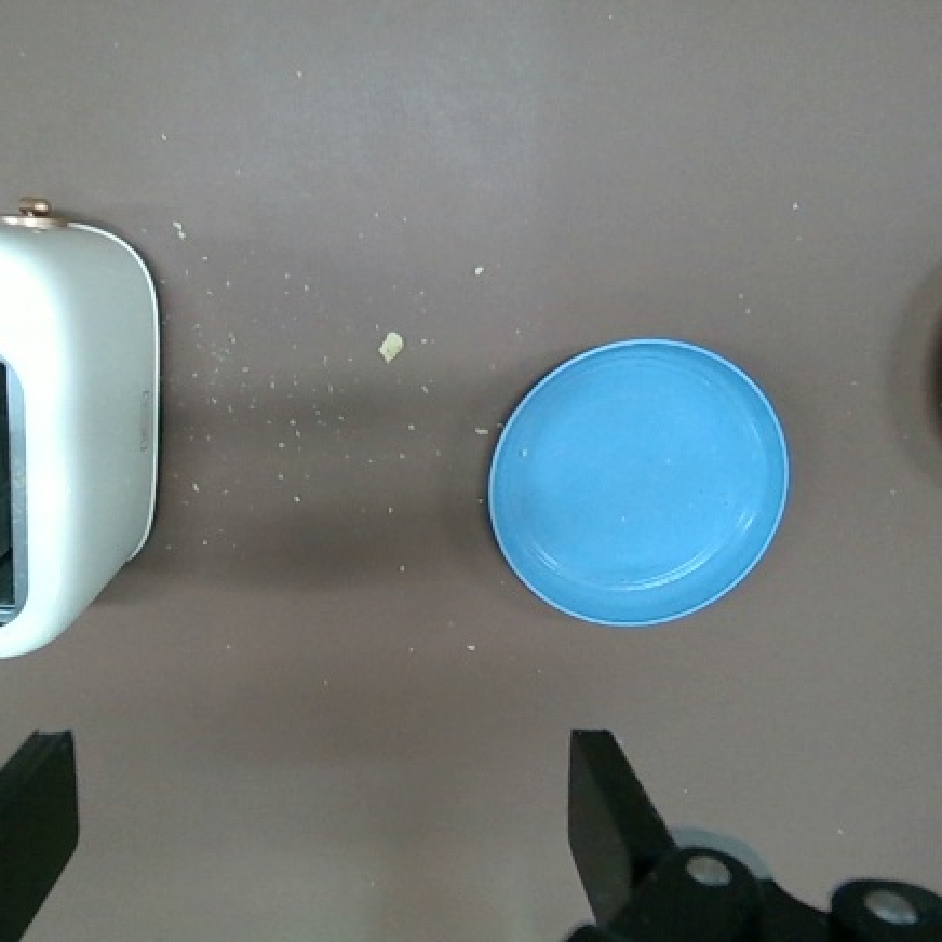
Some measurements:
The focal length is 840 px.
(1) Is the blue plate at pixel (638, 487) within a 90 cm straight-line reach from the fingertips of the gripper?
Solution: yes
(2) Which side should the white toaster at pixel (22, 316) be moved toward, right or left in this photo, to come in line with the gripper?
Solution: right
(3) If the gripper were moved 12 cm forward, would its fingertips pass beyond the white toaster at pixel (22, 316)?
Solution: no
(4) Should the blue plate at pixel (638, 487) go down or up in the frame in order to reach the white toaster at pixel (22, 316)?
Solution: up
